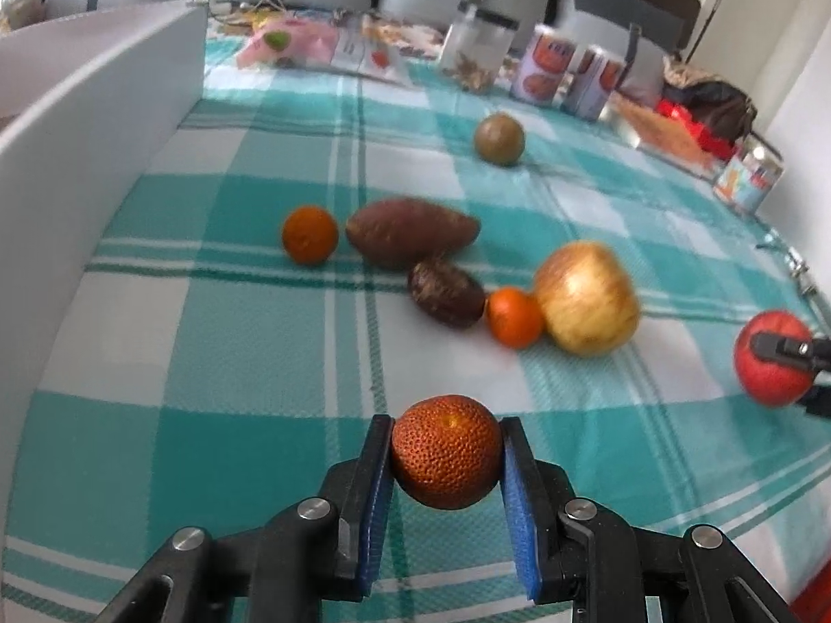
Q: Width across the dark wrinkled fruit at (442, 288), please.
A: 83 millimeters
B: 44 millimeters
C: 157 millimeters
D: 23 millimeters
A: B: 44 millimeters
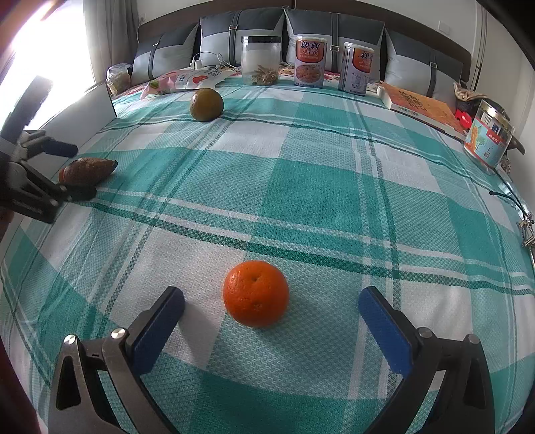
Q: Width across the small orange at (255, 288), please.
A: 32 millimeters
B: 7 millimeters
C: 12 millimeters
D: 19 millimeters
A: A: 32 millimeters
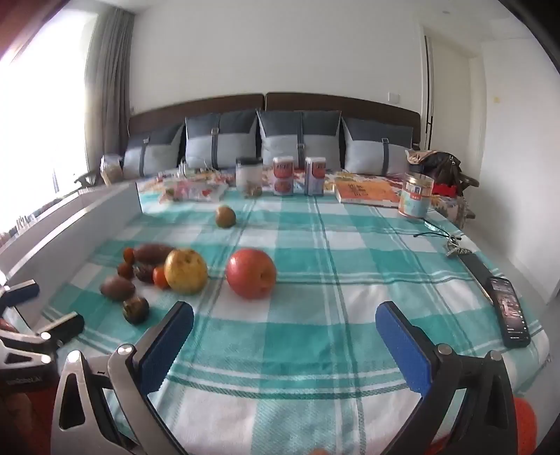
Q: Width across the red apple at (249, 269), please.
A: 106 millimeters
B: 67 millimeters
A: B: 67 millimeters
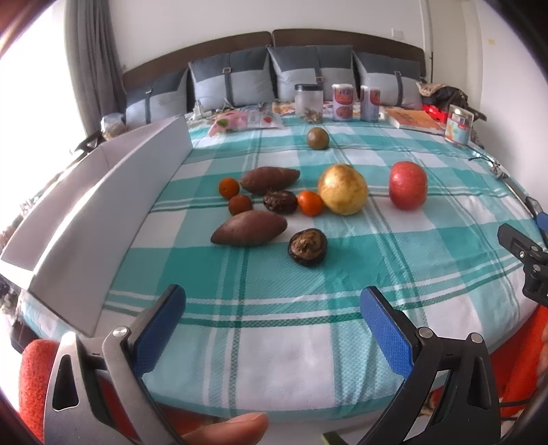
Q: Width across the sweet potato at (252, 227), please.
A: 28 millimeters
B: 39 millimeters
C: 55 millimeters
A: B: 39 millimeters
